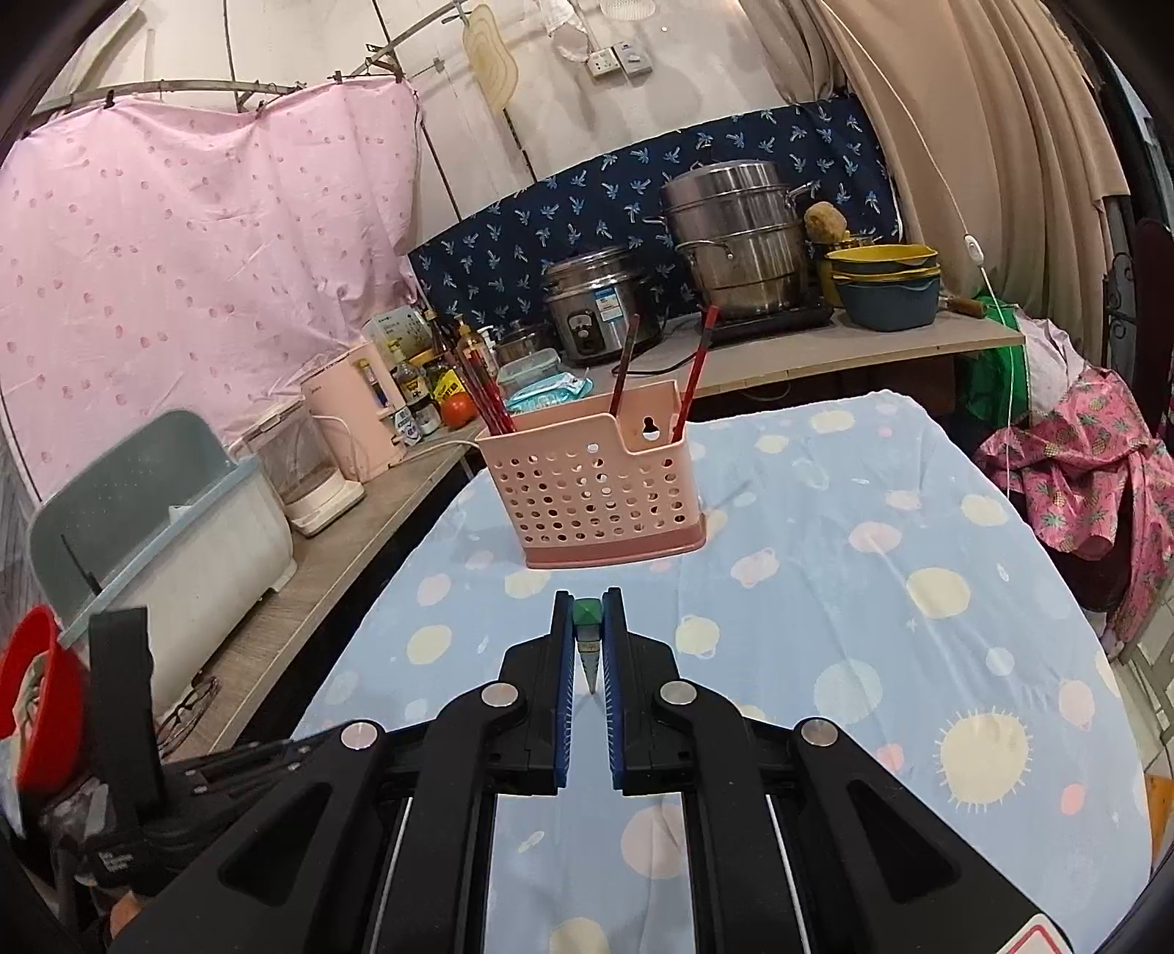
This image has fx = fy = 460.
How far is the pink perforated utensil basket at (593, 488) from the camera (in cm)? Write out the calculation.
True size ≈ 18.1 cm
Opposite edges: (503, 503), (690, 463)
Size in pixels = sqrt((690 - 503)^2 + (503 - 463)^2) = 191 px
Distance = focal length * true size / size in pixels = 460 * 18.1 / 191 = 43.6 cm
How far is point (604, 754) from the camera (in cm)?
26.2
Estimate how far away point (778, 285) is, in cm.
78.3
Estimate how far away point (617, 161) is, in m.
0.984
